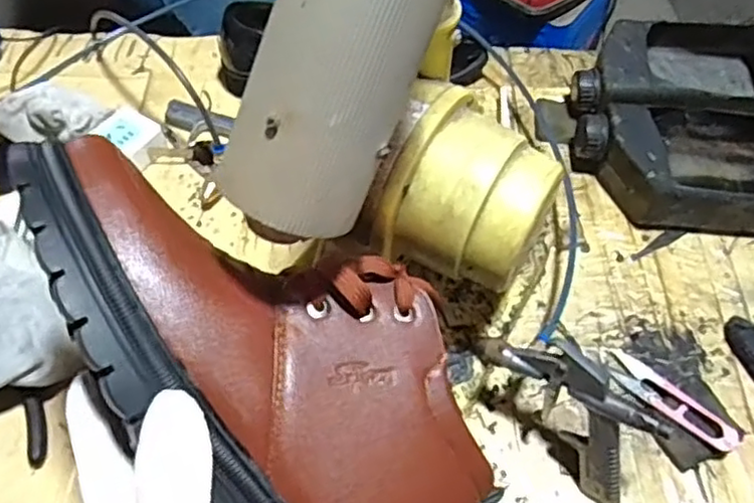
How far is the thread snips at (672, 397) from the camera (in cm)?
50.2
